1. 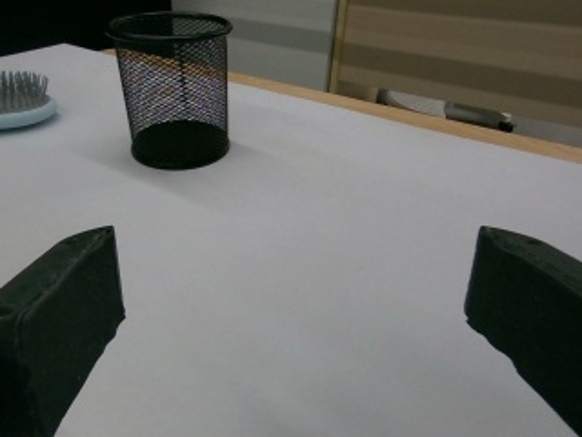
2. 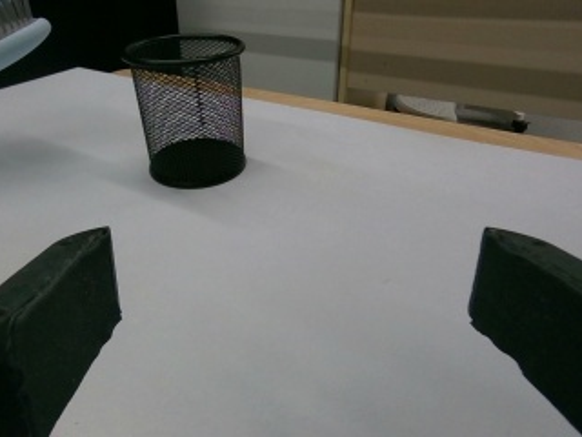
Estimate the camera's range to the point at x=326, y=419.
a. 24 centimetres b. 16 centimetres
b. 16 centimetres
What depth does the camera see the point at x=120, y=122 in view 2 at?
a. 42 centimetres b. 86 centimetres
a. 42 centimetres
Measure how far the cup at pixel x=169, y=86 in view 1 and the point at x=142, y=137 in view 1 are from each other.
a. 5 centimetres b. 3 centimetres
a. 5 centimetres
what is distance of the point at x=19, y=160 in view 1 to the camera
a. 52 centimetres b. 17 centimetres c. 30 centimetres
c. 30 centimetres
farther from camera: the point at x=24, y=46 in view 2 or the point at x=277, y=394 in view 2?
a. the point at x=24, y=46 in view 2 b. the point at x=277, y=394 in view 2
a. the point at x=24, y=46 in view 2
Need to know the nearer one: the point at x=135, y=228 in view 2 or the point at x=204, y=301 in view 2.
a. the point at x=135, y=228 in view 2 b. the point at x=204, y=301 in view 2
b. the point at x=204, y=301 in view 2
